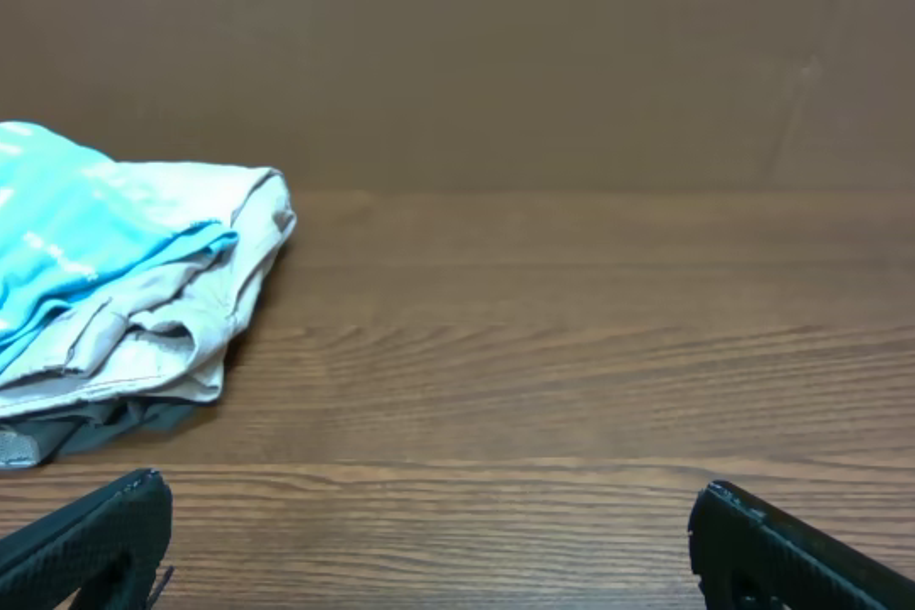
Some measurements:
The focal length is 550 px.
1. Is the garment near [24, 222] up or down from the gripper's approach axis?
down
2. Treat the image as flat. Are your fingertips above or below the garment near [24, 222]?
below
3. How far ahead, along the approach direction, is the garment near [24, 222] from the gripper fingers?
24.5 centimeters
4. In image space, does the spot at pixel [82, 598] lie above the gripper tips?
no
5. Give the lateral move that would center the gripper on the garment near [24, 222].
left by 24.8 centimeters
